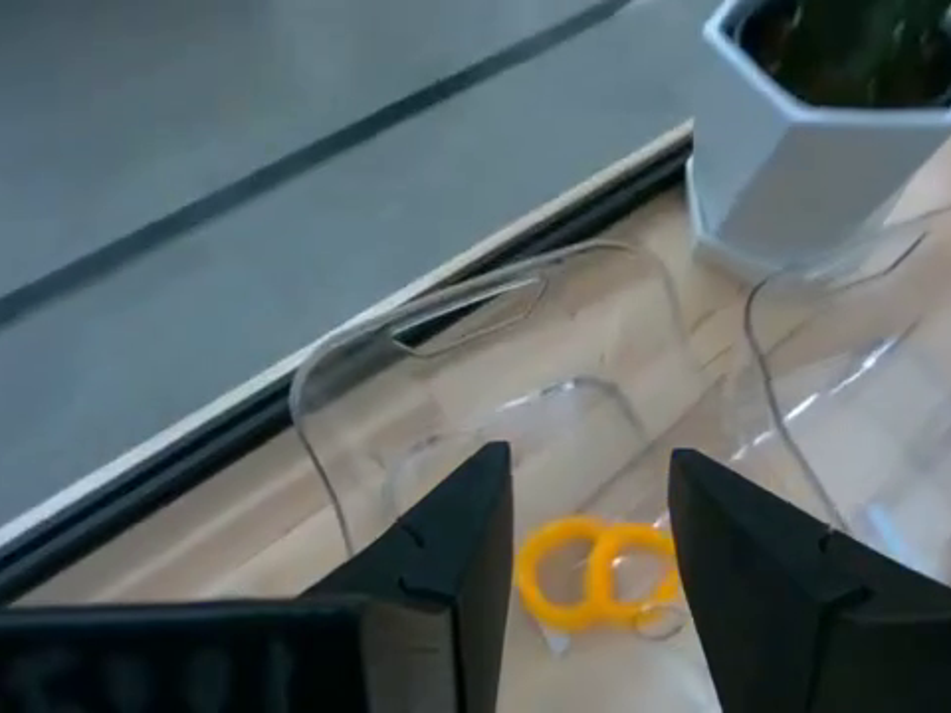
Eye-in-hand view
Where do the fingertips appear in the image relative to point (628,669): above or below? above
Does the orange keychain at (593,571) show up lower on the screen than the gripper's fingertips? yes
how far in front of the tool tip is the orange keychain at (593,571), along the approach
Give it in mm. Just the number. 164
